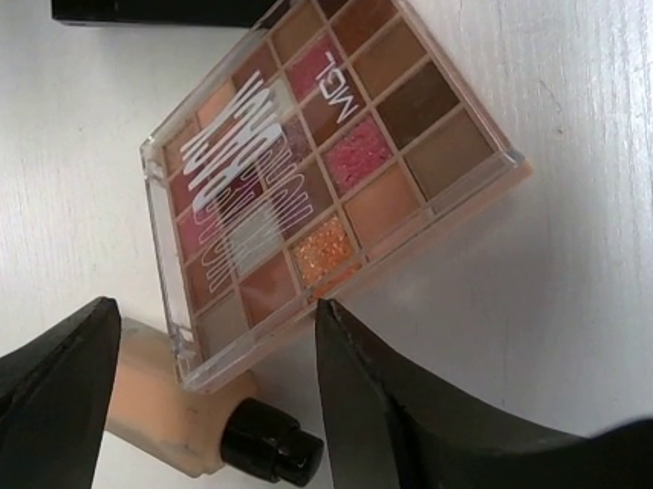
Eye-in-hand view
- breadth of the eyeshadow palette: 10.8 cm.
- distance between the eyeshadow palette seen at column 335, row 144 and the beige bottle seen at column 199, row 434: 10.5 cm.
